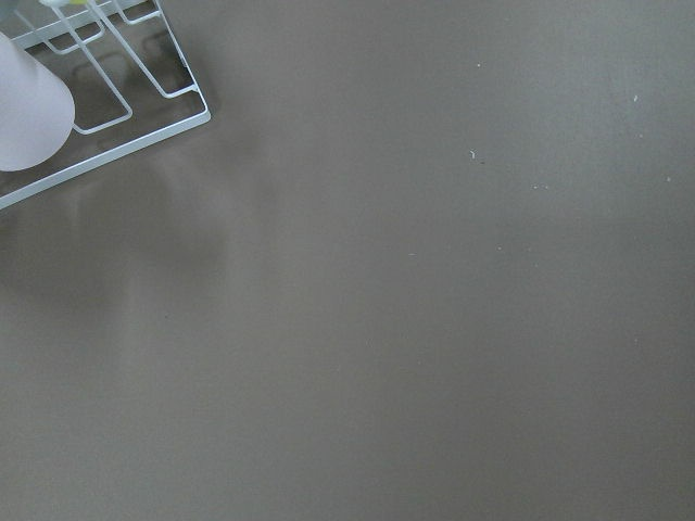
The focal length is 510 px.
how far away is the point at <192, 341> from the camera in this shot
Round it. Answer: 0.39 m
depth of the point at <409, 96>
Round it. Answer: 0.45 m
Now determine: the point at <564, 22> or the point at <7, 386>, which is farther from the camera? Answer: the point at <564, 22>
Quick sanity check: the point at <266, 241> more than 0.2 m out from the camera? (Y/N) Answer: Y
